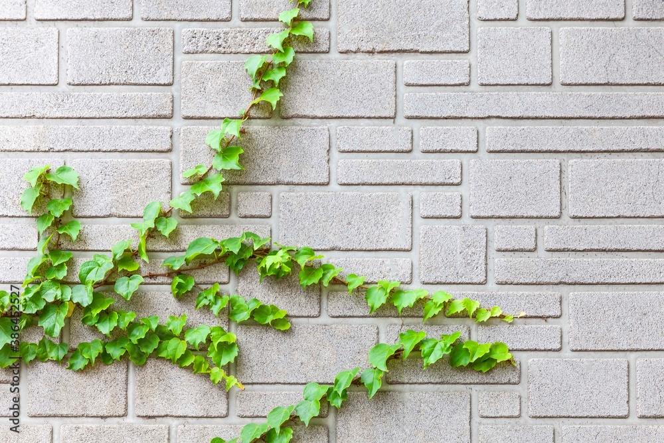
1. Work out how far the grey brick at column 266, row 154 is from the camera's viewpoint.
Its depth is about 1.325 m.
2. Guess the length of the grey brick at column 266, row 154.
It comes to about 0.290 m.
